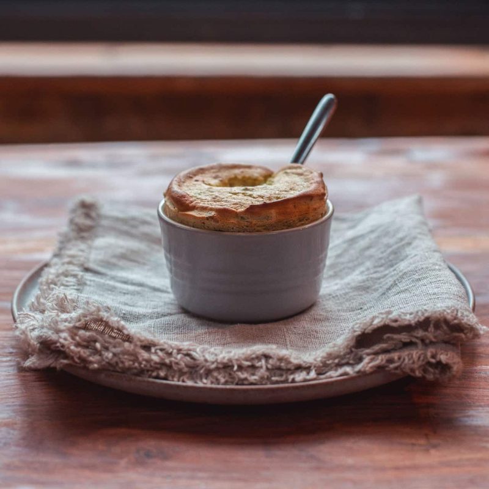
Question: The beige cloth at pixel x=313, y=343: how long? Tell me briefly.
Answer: About 22.9 centimetres.

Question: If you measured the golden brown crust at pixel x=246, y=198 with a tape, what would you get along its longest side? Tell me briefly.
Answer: I'd guess 8.4 centimetres.

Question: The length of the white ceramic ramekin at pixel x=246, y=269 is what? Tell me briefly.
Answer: About 8.1 centimetres, I think.

